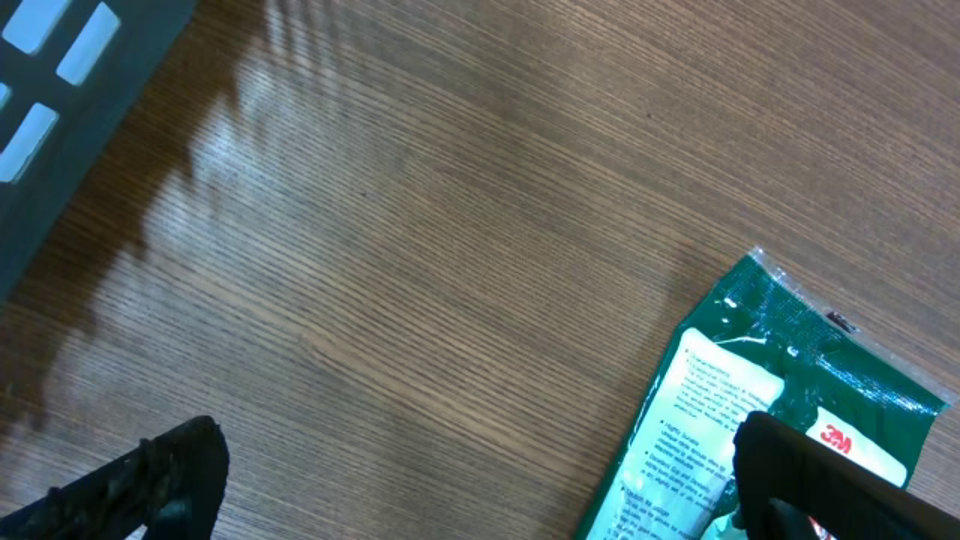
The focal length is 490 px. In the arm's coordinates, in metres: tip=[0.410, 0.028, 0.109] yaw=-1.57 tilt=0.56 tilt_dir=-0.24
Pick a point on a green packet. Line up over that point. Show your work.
Green packet: at (765, 353)
Where the gripper would land: (438, 370)
Gap right in the picture ≈ 0.151 m
Gap up in the picture ≈ 0.008 m
Picture right, in the arm's axes = (cos(yaw), sin(yaw)) = (cos(-1.57), sin(-1.57)) = (0.001, -1.000)
Picture up, in the arm's axes = (-sin(yaw), cos(yaw)) = (1.000, 0.001)
Move = gap right × picture right + gap up × picture up = 0.151 × (0.001, -1.000) + 0.008 × (1.000, 0.001) = (0.008, -0.151) m
Goal = tip + move = (0.410, 0.028) + (0.008, -0.151) = (0.418, -0.123) m
Length of the move = √(0.008² + (-0.151)²) = 0.151 m
Lined up to begin with (within 0.02 m)? 0.151 ≥ 0.02, so no
